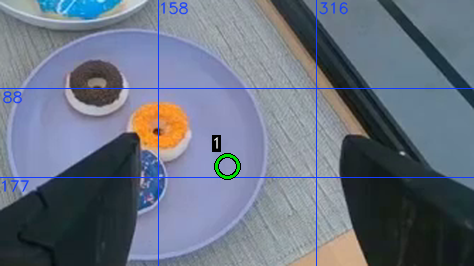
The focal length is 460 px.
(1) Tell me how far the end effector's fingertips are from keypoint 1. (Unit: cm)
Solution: about 26.9 cm
